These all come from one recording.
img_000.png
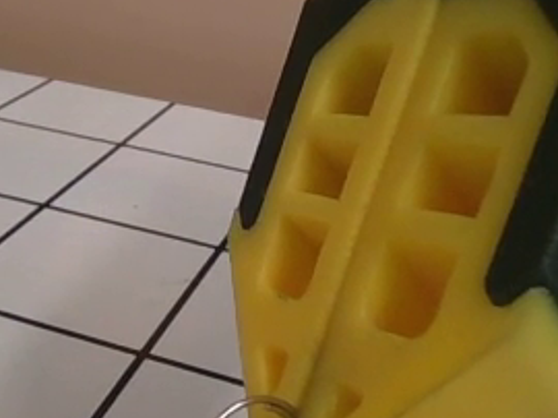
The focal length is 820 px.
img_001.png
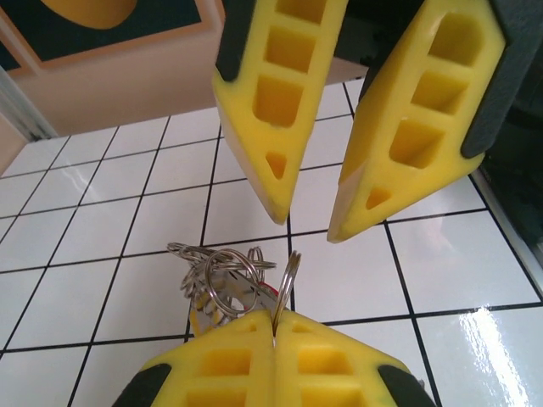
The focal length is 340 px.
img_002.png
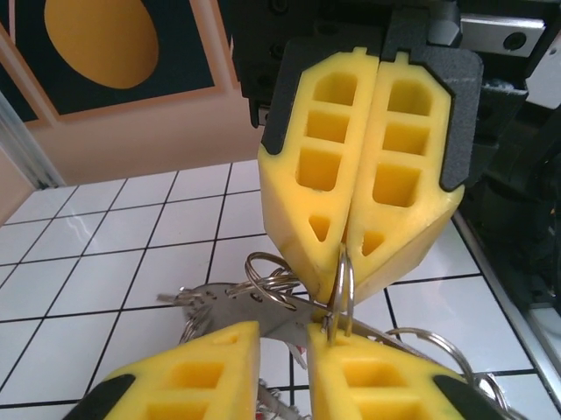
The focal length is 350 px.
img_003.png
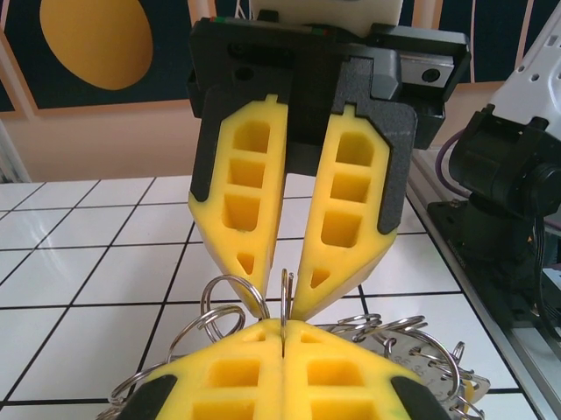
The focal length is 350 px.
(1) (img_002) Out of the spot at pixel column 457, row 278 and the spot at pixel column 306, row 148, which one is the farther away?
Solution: The spot at pixel column 457, row 278 is more distant.
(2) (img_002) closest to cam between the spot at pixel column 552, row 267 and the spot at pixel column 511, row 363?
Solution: The spot at pixel column 511, row 363 is the nearer one.
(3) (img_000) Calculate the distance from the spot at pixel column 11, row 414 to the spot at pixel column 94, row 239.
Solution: That's roughly 0.138m.
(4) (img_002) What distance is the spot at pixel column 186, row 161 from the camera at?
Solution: I'd say 0.702m.
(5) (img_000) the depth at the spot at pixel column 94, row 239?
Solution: Depth: 0.404m.
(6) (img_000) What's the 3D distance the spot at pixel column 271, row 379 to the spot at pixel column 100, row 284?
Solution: I'd say 0.277m.
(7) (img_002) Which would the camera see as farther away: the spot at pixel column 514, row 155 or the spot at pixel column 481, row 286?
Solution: The spot at pixel column 481, row 286 is more distant.
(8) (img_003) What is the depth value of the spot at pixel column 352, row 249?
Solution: 0.099m.
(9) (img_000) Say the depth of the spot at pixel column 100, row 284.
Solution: Close to 0.367m.
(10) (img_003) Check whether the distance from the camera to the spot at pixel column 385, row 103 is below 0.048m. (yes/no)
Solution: No.
